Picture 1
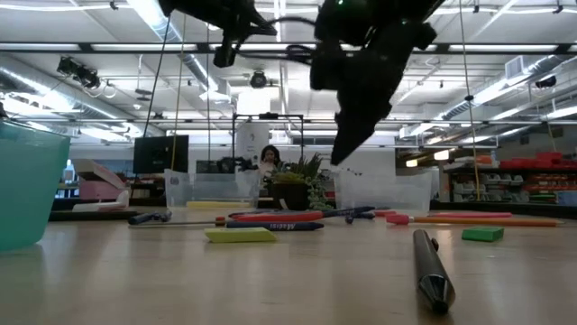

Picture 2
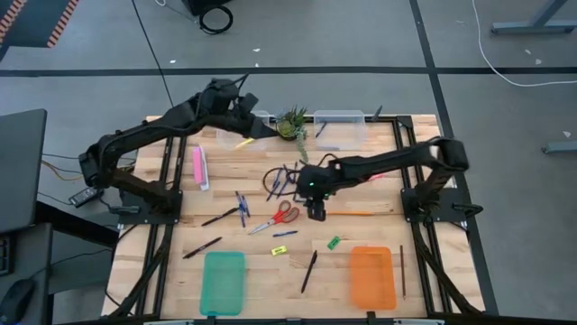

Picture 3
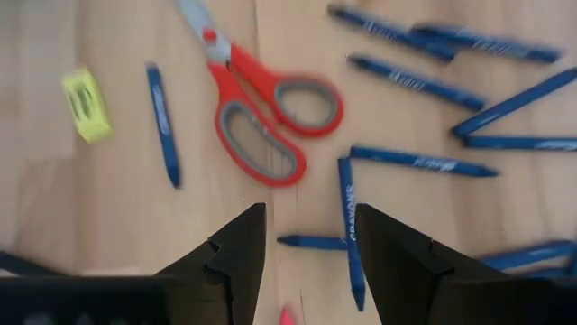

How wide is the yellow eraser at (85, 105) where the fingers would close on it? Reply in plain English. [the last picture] The width across the yellow eraser at (85, 105) works out to 2.4 centimeters.
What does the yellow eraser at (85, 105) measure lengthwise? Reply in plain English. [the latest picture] The length of the yellow eraser at (85, 105) is about 5.5 centimeters.
